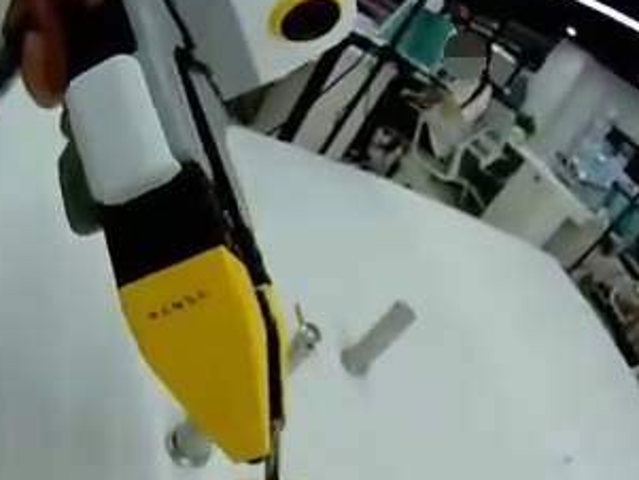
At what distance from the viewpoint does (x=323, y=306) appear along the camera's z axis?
0.375 meters

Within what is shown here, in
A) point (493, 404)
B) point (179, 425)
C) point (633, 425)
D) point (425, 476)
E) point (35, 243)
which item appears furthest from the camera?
point (633, 425)

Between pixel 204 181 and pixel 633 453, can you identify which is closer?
pixel 204 181

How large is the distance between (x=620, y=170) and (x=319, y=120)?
3.535 meters

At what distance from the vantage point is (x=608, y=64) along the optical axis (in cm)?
464.8

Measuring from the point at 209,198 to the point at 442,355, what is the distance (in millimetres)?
372

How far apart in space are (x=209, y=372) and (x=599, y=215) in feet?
14.647

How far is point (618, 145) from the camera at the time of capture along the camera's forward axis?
13.504ft

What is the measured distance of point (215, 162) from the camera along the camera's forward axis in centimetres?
15.2

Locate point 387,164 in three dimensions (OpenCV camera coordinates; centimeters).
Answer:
(40.8, -45.0, 264.0)

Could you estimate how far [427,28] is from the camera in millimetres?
1747

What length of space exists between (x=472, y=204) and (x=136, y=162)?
13.147ft

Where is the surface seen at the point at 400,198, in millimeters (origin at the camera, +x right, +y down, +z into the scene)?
(126, -65, 690)

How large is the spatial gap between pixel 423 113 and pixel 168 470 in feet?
7.885

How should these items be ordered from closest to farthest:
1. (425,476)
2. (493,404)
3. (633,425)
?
(425,476) < (493,404) < (633,425)

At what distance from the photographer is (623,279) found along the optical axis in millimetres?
3522

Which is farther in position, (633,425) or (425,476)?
(633,425)

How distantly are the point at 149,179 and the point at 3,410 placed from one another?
167 mm

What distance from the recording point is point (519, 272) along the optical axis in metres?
0.773

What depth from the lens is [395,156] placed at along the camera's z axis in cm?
260.6

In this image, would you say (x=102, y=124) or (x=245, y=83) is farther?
(x=245, y=83)

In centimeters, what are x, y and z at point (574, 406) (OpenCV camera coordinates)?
(35.4, 21.2, 51.2)

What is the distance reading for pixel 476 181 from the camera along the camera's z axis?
3744 mm
